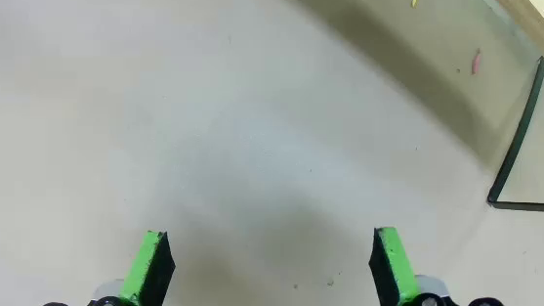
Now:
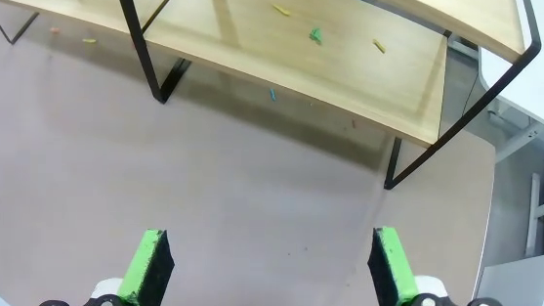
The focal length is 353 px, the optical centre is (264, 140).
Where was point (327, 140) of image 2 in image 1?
[426, 79]
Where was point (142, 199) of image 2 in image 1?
[42, 101]
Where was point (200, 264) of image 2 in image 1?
[120, 257]
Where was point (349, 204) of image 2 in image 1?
[427, 214]
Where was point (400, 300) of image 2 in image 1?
on the gripper
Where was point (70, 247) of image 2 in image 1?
out of view
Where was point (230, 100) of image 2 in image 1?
out of view
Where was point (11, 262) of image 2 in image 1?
out of view
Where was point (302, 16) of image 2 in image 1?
out of view
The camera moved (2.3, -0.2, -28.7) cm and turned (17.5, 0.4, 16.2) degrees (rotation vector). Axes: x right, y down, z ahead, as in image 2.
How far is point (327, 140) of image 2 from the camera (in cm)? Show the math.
Match in image 1: (426, 79)
Lens distortion: too large to triangulate
Estimated depth ≈ 56.6 cm
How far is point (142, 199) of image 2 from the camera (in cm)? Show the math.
Match in image 1: (42, 101)
Lens distortion: too large to triangulate
Estimated depth ≈ 50.8 cm
